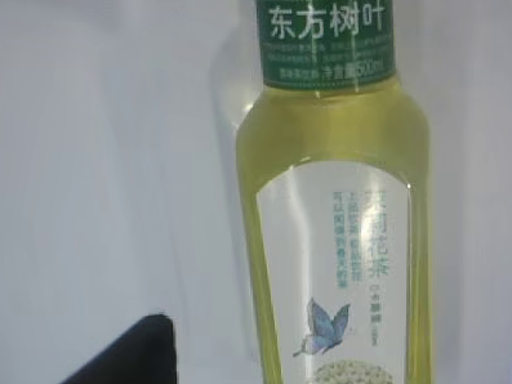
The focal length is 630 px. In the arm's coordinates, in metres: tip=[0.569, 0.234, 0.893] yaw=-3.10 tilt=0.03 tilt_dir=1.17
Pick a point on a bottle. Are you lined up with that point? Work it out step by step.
Bottle: pixel (332, 141)
Spot straight below the gripper: (347, 212)
Gap right in the image: about -0.004 m
Gap up in the image: about 0.020 m
Image right, in the arm's axes = (cos(yaw), sin(yaw)) = (cos(-3.10), sin(-3.10)) = (-0.999, -0.042)
Image up, in the arm's axes = (-sin(yaw), cos(yaw)) = (0.042, -0.999)
Move = gap right * image right + gap up * image up = -0.004 * (-0.999, -0.042) + 0.020 * (0.042, -0.999) = (0.005, -0.020) m
Goal = tip + move = (0.569, 0.234) + (0.005, -0.020) = (0.574, 0.214) m
Distance to move = sqrt(0.005^2 + (-0.020)^2) = 0.021 m
Lined up (within 0.02 m)? 0.021 >= 0.02, so no
